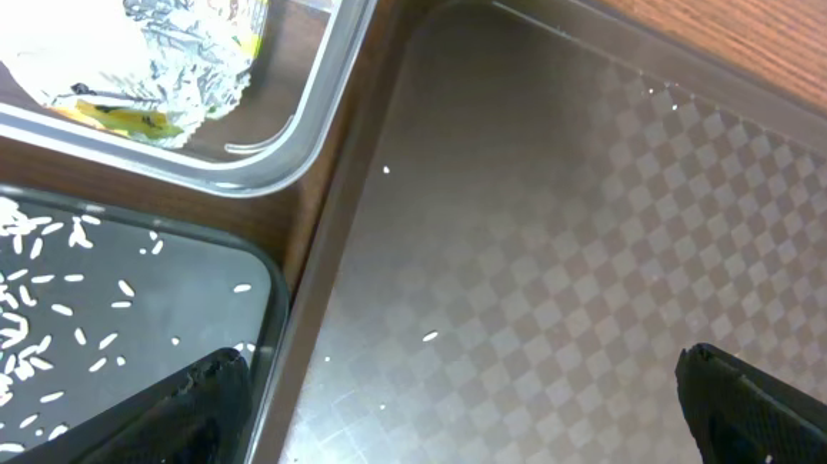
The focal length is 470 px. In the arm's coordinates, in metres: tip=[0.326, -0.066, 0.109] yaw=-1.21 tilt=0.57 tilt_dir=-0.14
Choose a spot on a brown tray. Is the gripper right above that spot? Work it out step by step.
Brown tray: pixel (602, 209)
Where the gripper would land: (380, 292)
Offset right in the image ≈ 0.112 m
Offset up in the image ≈ 0.039 m
Image right, in the arm's axes = (cos(yaw), sin(yaw)) = (cos(-1.21), sin(-1.21)) = (0.353, -0.936)
Image up, in the arm's axes = (-sin(yaw), cos(yaw)) = (0.936, 0.353)
Move = offset right × image right + offset up × image up = 0.112 × (0.353, -0.936) + 0.039 × (0.936, 0.353) = (0.076, -0.091) m
New position = tip + move = (0.326, -0.066) + (0.076, -0.091) = (0.402, -0.157) m
Length of the move = √(0.076² + (-0.091)²) = 0.119 m
Lined up (within 0.02 m)? 0.119 ≥ 0.02, so no
